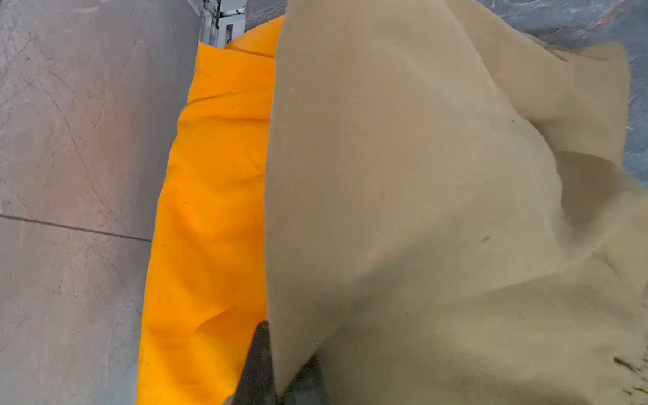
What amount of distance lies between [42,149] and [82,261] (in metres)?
0.087

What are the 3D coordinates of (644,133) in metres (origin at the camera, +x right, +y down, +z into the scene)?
(0.215, -0.047, 0.273)

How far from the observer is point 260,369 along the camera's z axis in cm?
8.2

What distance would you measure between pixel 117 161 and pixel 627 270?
13.68 inches

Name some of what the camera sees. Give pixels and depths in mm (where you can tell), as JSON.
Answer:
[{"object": "khaki cloth", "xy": [413, 165]}, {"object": "orange shorts", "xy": [211, 223], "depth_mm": 301}]

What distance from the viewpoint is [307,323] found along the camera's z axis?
0.306ft

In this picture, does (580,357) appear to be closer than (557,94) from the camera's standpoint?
Yes

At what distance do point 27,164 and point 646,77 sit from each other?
431mm

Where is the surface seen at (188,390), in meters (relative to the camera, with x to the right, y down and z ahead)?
(-0.098, 0.122, 0.278)

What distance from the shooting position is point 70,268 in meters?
0.268

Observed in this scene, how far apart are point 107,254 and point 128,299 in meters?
0.048

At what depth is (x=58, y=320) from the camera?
0.860 feet

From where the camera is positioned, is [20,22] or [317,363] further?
[20,22]

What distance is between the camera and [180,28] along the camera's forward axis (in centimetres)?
38.5

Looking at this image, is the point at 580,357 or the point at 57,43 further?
the point at 57,43

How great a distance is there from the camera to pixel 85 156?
272 millimetres

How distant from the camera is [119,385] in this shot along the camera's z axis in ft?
1.076

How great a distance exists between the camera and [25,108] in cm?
22.1
